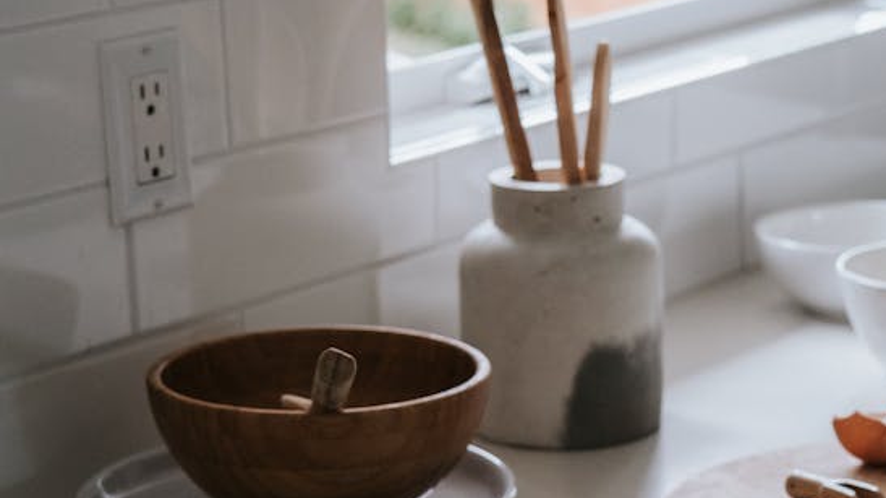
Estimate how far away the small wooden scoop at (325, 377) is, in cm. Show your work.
Edges: (347, 352), (292, 410)
True span ≈ 4.9 cm
Span in pixels = √((347 − 292)² + (410 − 352)²) = 80 px
Focal length ≈ 2100 px
Depth = focal length × true span ÷ span in pixels = 2100 × 4.9 ÷ 80 = 128.6 cm
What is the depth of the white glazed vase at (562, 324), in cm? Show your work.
Edges: (553, 170), (553, 450)
True span ≈ 21.4 cm
Span in pixels = 450 − 170 = 280 px
Depth = focal length × true span ÷ span in pixels = 2100 × 21.4 ÷ 280 = 160.5 cm
